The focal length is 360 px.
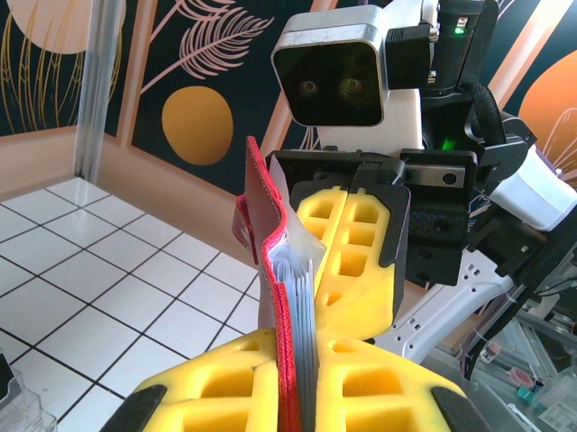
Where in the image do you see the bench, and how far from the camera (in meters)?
(91, 307), 0.564 meters

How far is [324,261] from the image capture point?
5.45 inches

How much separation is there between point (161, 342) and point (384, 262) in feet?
1.705

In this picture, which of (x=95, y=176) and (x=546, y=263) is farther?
(x=95, y=176)

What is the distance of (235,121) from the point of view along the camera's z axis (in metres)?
0.777

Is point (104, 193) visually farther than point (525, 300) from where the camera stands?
Yes

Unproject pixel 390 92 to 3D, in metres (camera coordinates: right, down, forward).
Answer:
(0.046, -0.056, 0.157)

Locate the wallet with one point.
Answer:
[269, 226]

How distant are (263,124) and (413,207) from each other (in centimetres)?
62.6

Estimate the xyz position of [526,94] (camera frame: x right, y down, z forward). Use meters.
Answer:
(0.417, -0.216, 0.614)

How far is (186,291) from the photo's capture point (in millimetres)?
673

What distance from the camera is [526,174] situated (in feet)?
1.080

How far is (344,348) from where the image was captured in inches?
3.15

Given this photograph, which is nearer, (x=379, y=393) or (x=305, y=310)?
(x=379, y=393)

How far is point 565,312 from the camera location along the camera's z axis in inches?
45.68

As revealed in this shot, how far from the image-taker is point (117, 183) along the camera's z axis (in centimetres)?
91.1

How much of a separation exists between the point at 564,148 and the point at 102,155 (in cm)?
99.8

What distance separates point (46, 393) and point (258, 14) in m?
0.702

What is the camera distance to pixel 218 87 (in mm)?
759
